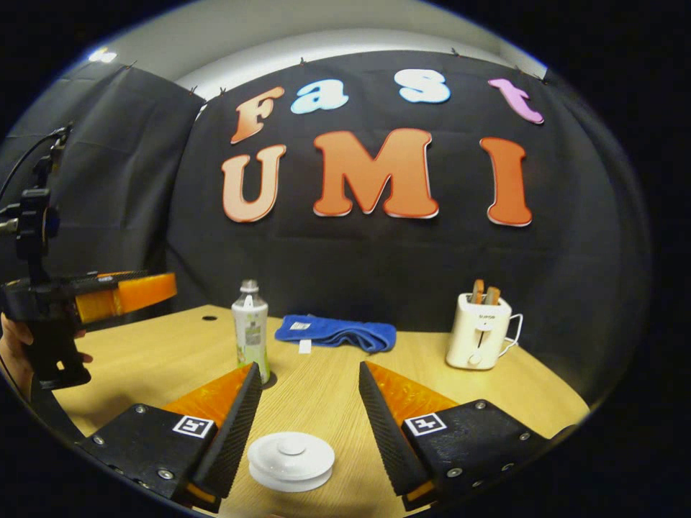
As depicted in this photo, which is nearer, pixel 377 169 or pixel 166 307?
pixel 377 169

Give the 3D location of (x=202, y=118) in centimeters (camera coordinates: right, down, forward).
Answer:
(-77.5, -95.8, 90.5)

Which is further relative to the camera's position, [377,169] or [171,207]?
[171,207]

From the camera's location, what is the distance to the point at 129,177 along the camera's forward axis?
670 millimetres

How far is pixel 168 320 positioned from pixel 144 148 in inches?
39.80

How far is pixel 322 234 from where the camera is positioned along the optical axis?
0.711 metres

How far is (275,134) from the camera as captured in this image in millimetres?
736

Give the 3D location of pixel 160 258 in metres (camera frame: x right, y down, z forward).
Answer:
(-0.893, -0.009, 0.856)

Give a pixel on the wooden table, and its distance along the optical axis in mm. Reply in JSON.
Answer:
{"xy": [319, 392], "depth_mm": 346}

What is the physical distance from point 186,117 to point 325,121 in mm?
1012

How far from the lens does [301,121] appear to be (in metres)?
0.702

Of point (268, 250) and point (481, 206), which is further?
point (268, 250)

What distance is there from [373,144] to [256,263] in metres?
0.614

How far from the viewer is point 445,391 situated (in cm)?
33.2

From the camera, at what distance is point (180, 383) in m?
0.287

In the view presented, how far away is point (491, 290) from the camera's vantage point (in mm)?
465

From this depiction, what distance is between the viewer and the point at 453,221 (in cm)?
58.4

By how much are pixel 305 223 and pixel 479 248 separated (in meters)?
0.534
